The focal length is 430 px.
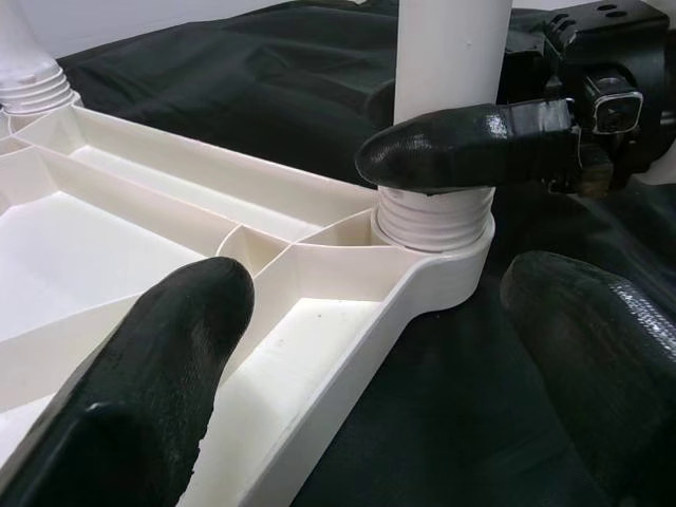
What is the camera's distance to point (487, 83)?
13.2 centimetres

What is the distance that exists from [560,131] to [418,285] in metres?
0.068

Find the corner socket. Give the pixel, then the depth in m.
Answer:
[433, 226], 0.148 m

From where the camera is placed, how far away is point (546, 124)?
0.122 m

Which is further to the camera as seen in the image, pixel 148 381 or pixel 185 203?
pixel 185 203

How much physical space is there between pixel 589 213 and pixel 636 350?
169 mm

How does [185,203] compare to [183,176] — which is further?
[183,176]

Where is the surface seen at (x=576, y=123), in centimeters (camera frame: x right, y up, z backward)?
(7.1, 3.9, -12.7)

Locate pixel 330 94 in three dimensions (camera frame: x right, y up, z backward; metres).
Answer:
(-0.008, 0.122, -0.329)

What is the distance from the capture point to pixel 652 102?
4.85 inches

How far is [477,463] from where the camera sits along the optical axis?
0.131m

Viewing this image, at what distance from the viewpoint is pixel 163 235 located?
21.1cm

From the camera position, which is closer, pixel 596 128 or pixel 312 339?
pixel 596 128

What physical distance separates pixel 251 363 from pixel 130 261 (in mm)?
92

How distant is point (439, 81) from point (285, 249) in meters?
0.078

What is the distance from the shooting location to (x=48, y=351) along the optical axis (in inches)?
5.28

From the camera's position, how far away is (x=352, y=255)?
0.517 feet

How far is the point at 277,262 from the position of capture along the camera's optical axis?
154 mm
